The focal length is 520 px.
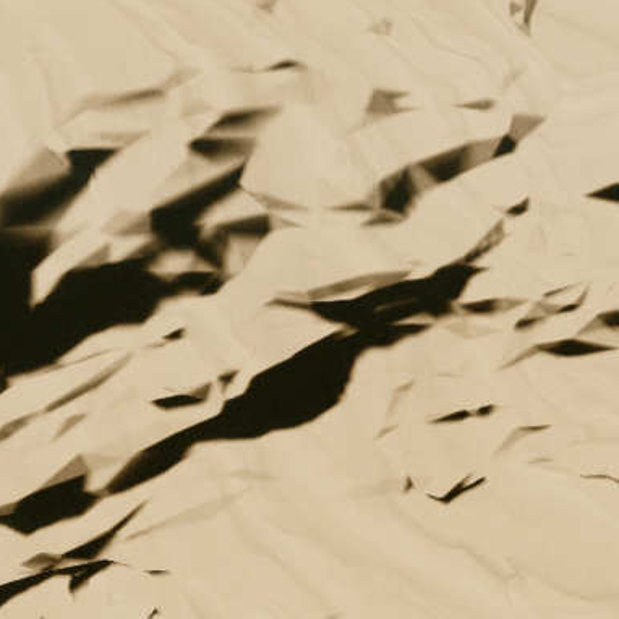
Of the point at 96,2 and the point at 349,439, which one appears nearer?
the point at 96,2

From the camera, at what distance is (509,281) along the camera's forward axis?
10.9 metres

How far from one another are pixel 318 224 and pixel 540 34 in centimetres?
846

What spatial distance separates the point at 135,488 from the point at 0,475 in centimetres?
278

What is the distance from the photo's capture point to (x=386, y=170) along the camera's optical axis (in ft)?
34.2

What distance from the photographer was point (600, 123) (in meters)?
11.4

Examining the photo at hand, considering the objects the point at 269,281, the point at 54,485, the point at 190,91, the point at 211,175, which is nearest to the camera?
the point at 190,91

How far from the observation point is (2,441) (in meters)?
11.3

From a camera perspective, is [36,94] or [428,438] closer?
[36,94]

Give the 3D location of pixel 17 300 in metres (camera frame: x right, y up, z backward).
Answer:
(-5.67, 0.12, -10.45)

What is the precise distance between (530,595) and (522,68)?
38.5ft

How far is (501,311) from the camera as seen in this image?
11300mm

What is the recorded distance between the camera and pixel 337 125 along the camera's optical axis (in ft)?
33.5

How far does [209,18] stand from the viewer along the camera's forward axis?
9.98 meters

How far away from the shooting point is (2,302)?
10376 mm

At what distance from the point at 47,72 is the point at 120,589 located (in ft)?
37.8

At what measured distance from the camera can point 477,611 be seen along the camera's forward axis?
10.7 meters

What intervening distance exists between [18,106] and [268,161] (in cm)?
428

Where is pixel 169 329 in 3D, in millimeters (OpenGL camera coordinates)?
(-2918, -475, -11046)

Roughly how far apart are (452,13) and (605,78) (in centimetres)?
390

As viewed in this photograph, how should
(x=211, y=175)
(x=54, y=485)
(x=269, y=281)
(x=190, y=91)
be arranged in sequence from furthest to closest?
(x=54, y=485)
(x=269, y=281)
(x=211, y=175)
(x=190, y=91)

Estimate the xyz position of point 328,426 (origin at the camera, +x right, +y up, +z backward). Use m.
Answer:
(0.46, -2.84, -12.14)

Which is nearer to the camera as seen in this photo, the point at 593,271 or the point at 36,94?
the point at 36,94
